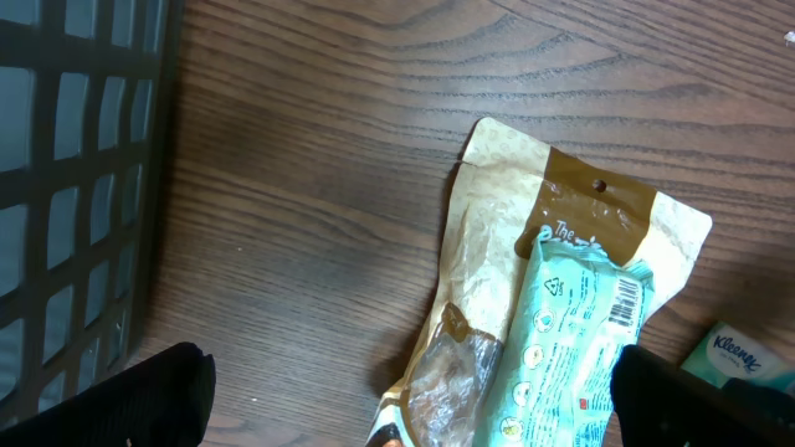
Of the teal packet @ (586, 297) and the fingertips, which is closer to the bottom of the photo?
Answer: The fingertips.
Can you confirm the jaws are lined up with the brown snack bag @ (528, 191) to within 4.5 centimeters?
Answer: No.
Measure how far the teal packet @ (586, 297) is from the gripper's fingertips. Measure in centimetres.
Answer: Approximately 14.6 centimeters.
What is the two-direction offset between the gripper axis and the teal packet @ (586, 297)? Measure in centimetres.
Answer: 9.6 centimeters right and 5.2 centimeters down.
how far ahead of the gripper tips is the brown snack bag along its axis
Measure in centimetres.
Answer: Approximately 12.9 centimeters.
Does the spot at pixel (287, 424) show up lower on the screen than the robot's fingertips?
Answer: Yes.
